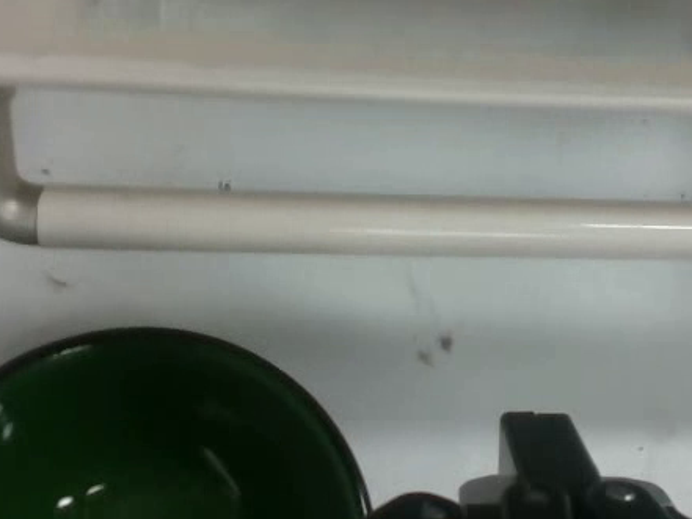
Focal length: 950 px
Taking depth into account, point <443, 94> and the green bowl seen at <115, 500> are 20 cm apart.
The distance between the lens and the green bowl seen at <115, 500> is 36 cm.
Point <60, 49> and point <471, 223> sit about 13 cm from each other.
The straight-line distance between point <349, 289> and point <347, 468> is 10 cm.
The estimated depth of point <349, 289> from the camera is 41 cm.
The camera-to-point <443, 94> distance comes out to 27 cm.
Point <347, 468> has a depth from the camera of 33 cm.
